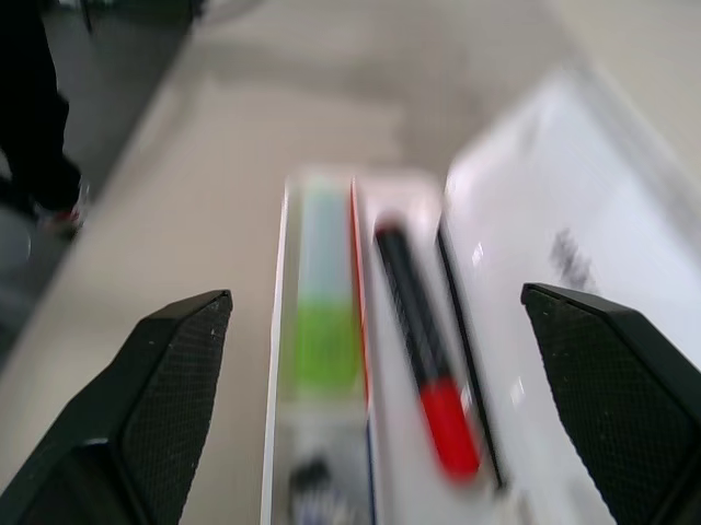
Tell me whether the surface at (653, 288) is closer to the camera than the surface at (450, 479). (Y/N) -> Y.
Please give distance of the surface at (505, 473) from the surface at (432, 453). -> 1.1 inches.
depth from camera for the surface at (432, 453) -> 6.7 inches.
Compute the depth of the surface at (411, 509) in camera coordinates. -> 6.1 inches.
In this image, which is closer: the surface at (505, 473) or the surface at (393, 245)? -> The surface at (505, 473).
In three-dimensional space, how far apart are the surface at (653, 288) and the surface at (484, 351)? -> 2.7 inches.
